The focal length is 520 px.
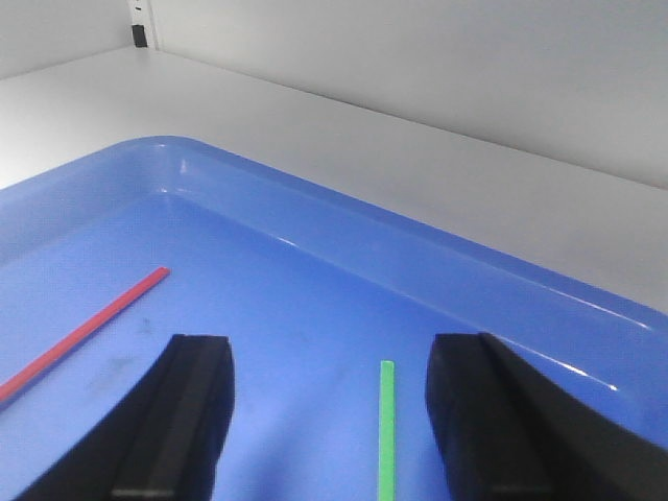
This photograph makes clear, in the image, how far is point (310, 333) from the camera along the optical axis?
228mm

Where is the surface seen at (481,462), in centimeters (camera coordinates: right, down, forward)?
(2.1, 3.3, 7.4)

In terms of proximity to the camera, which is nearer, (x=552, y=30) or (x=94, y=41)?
(x=552, y=30)

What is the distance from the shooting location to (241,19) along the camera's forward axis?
49.1 centimetres

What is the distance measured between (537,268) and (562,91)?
0.616 feet

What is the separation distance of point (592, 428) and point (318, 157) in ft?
1.027

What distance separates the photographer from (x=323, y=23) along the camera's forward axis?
443 millimetres

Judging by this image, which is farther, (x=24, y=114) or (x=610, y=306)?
(x=24, y=114)

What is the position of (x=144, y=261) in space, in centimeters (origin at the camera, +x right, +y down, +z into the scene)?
(-9.6, 1.4, 26.2)

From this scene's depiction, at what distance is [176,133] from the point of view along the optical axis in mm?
401

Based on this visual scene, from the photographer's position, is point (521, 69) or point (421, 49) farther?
point (421, 49)

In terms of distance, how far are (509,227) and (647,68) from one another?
13.8cm

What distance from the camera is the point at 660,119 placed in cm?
33.4

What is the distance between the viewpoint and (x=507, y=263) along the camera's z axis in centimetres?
23.0

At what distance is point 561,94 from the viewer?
36.1 centimetres

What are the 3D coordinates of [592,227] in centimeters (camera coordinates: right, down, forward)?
(15.2, -0.4, 30.6)

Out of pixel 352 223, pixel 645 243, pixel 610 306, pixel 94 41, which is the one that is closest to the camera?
pixel 610 306

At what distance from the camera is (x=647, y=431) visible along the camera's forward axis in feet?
0.624

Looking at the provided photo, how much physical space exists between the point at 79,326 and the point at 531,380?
20.0cm

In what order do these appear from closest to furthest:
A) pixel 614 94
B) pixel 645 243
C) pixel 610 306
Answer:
pixel 610 306 < pixel 645 243 < pixel 614 94

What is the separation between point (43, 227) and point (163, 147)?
3.12 inches

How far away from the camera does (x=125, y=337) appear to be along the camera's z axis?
0.222 m

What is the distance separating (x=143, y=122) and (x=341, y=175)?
0.178 meters
